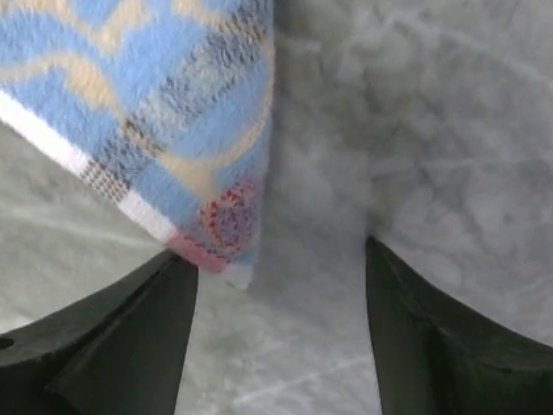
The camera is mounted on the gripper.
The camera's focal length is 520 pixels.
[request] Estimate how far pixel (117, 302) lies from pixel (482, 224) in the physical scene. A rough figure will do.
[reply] 4 in
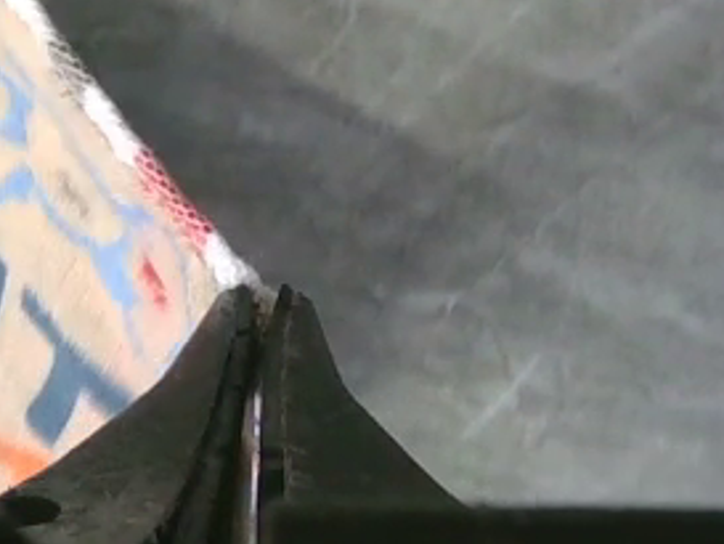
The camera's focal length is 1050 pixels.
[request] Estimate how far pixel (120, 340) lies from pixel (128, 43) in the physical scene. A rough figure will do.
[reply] 3 in
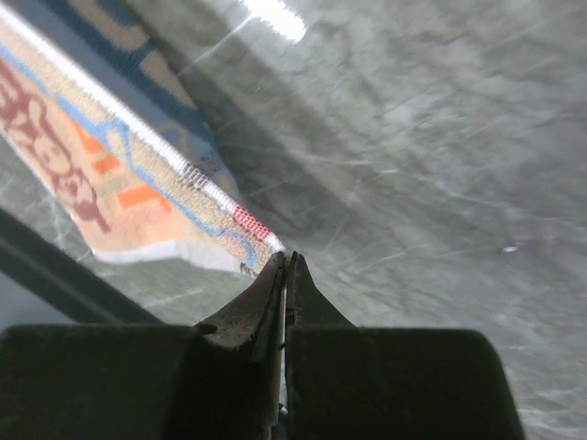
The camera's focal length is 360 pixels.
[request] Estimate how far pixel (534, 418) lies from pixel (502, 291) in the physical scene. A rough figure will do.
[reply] 5 in
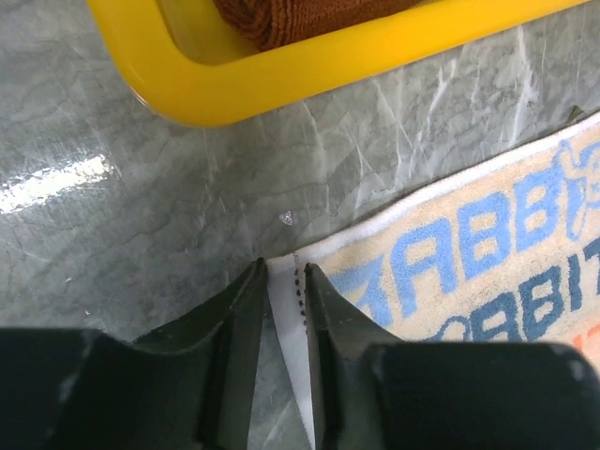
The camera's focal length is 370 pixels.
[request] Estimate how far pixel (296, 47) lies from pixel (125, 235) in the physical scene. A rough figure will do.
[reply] 4 in
